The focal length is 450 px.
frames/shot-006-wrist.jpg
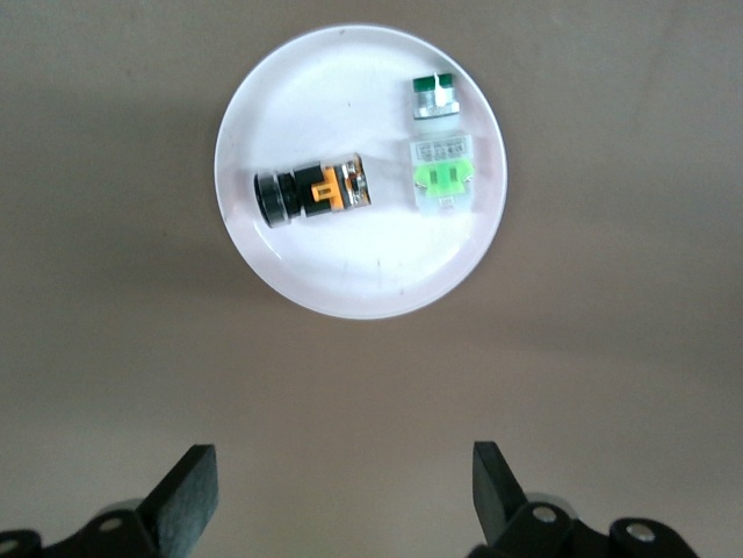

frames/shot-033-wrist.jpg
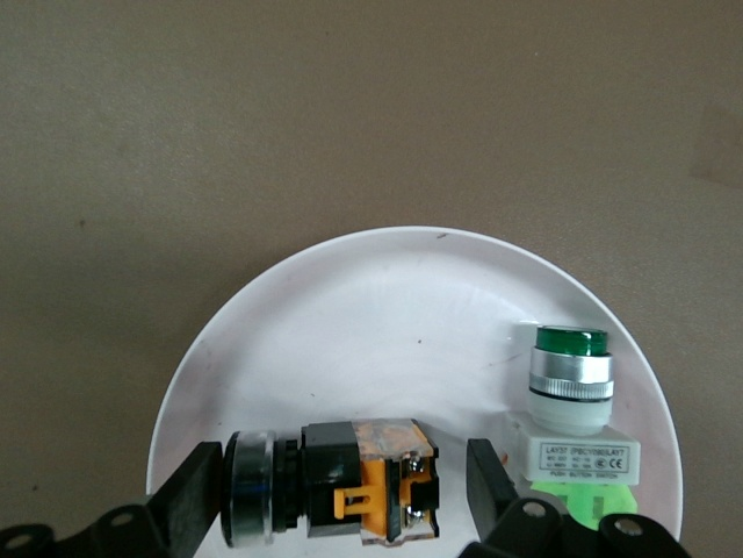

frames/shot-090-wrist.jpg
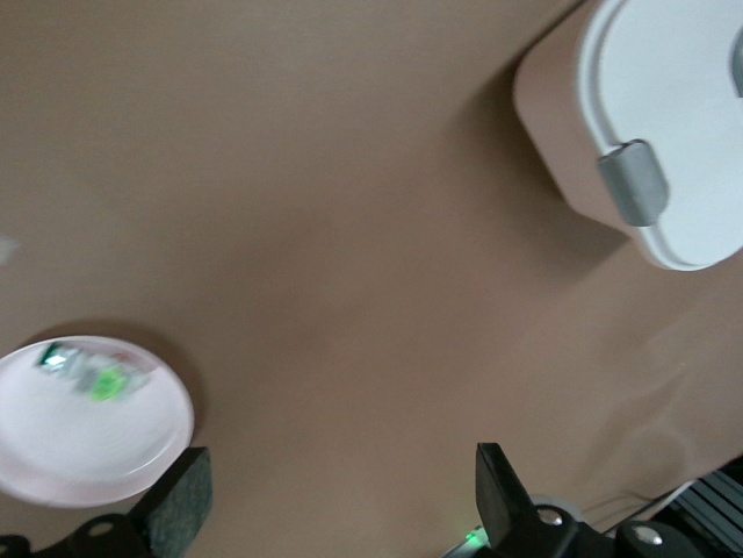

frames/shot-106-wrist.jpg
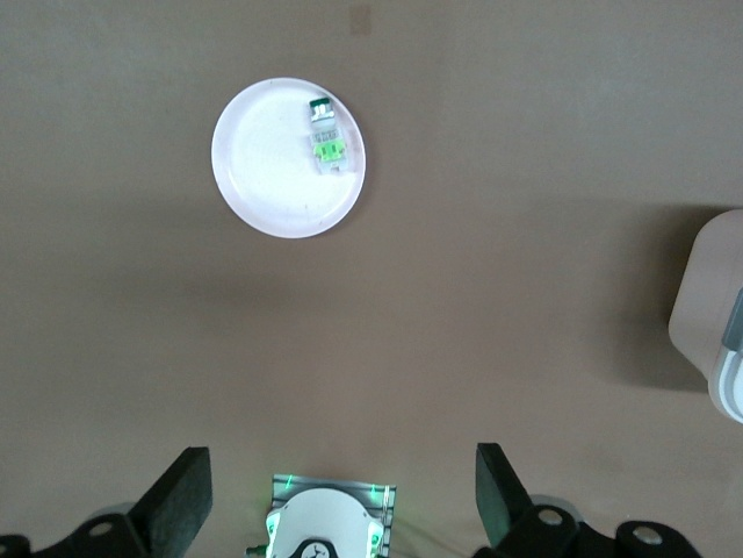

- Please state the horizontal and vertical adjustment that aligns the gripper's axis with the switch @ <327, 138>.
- 1.8 inches left; 7.7 inches up.
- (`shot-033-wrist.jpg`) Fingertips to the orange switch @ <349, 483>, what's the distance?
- 1.1 inches.
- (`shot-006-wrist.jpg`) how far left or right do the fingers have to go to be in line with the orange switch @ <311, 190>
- 1.1 inches left.
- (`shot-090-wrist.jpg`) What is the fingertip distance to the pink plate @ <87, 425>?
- 15.5 inches.
